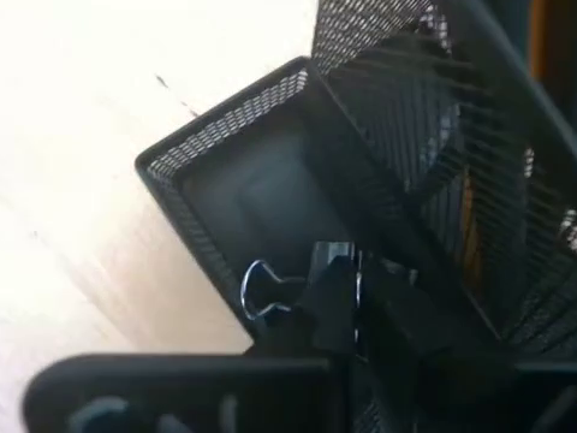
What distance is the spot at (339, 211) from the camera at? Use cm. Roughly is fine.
Roughly 13 cm.
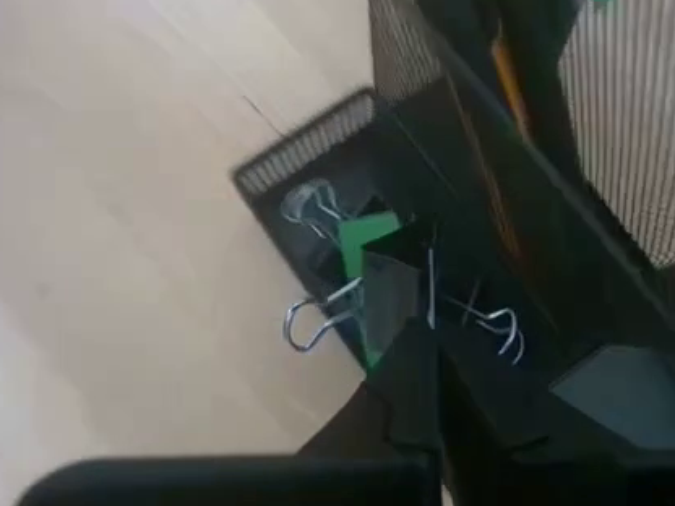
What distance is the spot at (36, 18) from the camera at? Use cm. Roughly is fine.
Roughly 23 cm.
